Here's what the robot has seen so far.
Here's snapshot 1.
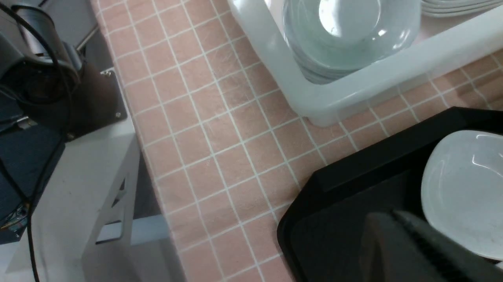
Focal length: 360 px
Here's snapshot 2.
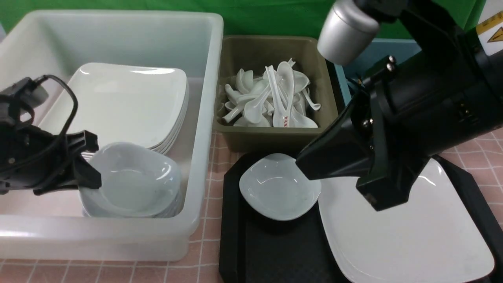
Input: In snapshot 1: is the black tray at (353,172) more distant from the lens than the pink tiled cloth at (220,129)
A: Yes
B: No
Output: B
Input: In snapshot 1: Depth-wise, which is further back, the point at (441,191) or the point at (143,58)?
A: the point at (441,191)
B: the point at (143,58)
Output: B
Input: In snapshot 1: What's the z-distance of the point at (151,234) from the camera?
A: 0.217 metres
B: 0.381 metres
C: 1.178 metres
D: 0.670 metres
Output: D
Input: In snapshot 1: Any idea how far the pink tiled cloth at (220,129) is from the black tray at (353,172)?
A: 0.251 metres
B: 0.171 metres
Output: B
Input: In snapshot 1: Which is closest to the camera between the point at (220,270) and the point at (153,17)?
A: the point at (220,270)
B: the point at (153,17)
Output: A
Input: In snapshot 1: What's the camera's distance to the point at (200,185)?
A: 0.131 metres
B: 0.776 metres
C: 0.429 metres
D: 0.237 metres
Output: C
